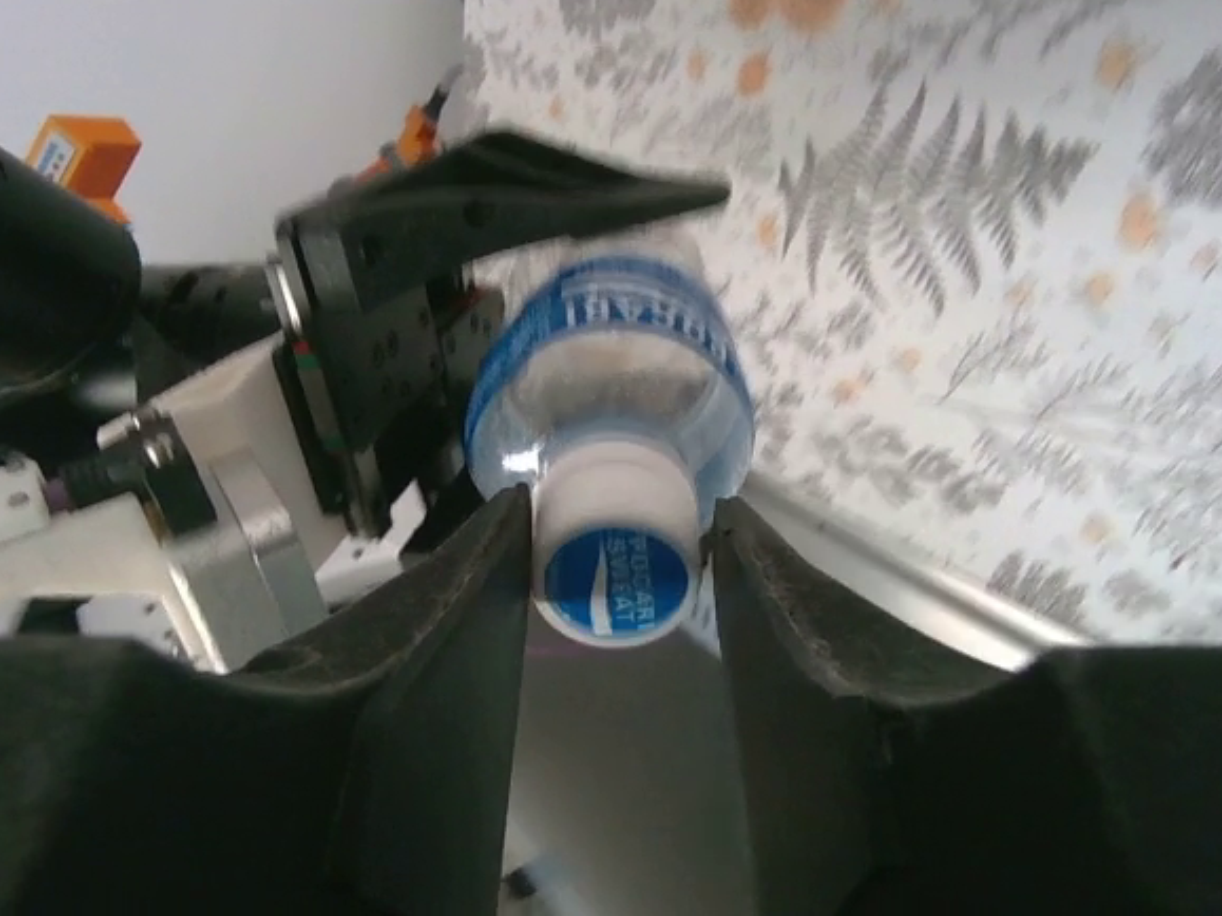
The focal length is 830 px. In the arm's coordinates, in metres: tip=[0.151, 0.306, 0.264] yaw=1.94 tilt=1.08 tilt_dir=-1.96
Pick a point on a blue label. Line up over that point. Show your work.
Blue label: pixel (617, 583)
Spot straight below the gripper: (1194, 373)
Offset right in the picture ≈ 0.010 m (measured in the arm's xy plane; from this camera angle, the point appears left of the landing spot)
Offset up in the picture ≈ -0.008 m
Picture right, in the arm's axes = (cos(yaw), sin(yaw)) = (cos(1.94), sin(1.94)) = (-0.361, 0.933)
Picture up, in the arm's axes = (-sin(yaw), cos(yaw)) = (-0.933, -0.361)
Move = offset right * picture right + offset up * picture up = 0.010 * (-0.361, 0.933) + (-0.008) * (-0.933, -0.361) = (0.004, 0.012) m
Target = tip + move = (0.151, 0.306) + (0.004, 0.012) = (0.155, 0.318) m
Distance to move = sqrt(0.004^2 + 0.012^2) = 0.013 m
Lined up to begin with (within 0.02 m)? 0.013 < 0.02, so yes
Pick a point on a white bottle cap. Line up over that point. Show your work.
White bottle cap: pixel (617, 505)
Spot straight below the gripper: (1194, 373)
Offset right in the picture ≈ 0.008 m (measured in the arm's xy plane; from this camera angle, the point appears left of the landing spot)
Offset up in the picture ≈ 0.005 m (measured in the arm's xy plane; from this camera angle, the point appears below the landing spot)
Picture right, in the arm's axes = (cos(yaw), sin(yaw)) = (cos(1.94), sin(1.94)) = (-0.361, 0.933)
Picture up, in the arm's axes = (-sin(yaw), cos(yaw)) = (-0.933, -0.361)
Move = offset right * picture right + offset up * picture up = 0.008 * (-0.361, 0.933) + 0.005 * (-0.933, -0.361) = (-0.008, 0.006) m
Target = tip + move = (0.151, 0.306) + (-0.008, 0.006) = (0.143, 0.312) m
Distance to move = sqrt((-0.008)^2 + 0.006^2) = 0.010 m
Lined up to begin with (within 0.02 m)? 0.010 < 0.02, so yes
